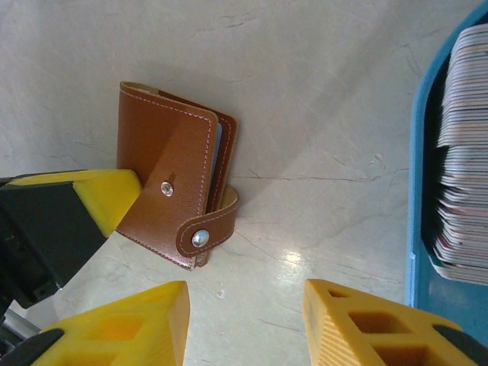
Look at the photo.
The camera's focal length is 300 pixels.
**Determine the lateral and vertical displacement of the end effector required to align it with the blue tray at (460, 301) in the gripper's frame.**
Move the gripper 9.9 cm right and 3.6 cm down.

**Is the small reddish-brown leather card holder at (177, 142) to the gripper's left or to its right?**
Left.

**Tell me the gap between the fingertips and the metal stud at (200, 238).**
Approximately 6.4 cm.

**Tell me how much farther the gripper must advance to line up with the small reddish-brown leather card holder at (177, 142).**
Around 9.0 cm forward.

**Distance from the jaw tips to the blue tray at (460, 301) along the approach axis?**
The blue tray at (460, 301) is 3.1 cm ahead.

